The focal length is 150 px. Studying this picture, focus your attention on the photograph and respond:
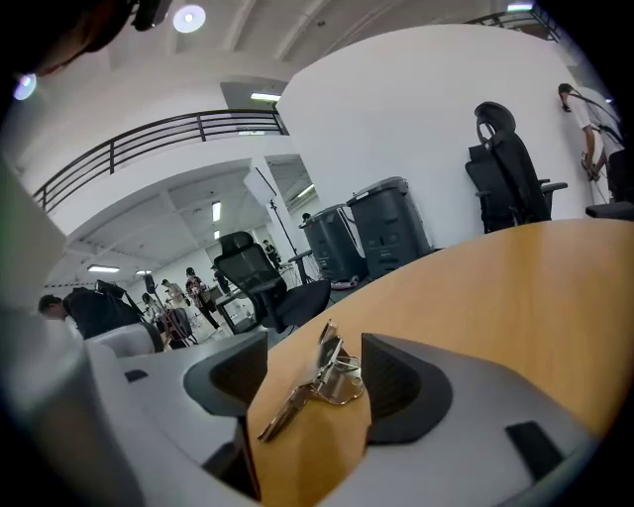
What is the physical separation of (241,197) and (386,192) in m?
3.704

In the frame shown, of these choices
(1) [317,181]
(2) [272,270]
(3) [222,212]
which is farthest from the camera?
(3) [222,212]

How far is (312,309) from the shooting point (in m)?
0.938

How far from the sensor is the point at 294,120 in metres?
2.208

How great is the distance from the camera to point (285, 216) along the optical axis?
7.189 ft

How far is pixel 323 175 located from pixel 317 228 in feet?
3.841

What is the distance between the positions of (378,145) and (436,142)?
2.303ft

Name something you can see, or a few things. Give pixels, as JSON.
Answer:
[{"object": "clip", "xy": [332, 379]}, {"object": "hall", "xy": [187, 296]}]

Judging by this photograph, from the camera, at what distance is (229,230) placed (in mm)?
4611

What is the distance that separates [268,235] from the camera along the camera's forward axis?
527.2 cm

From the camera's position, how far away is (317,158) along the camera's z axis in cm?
231.9

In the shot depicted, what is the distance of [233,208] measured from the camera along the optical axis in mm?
3972

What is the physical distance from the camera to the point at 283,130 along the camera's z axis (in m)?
2.528

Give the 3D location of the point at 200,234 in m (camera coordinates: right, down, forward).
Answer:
(-3.546, -0.719, 4.003)

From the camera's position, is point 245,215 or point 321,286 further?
point 245,215

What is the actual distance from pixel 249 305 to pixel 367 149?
9.388 ft

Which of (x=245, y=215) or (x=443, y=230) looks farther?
(x=245, y=215)

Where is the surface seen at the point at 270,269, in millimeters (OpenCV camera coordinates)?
(-414, 120, 1389)
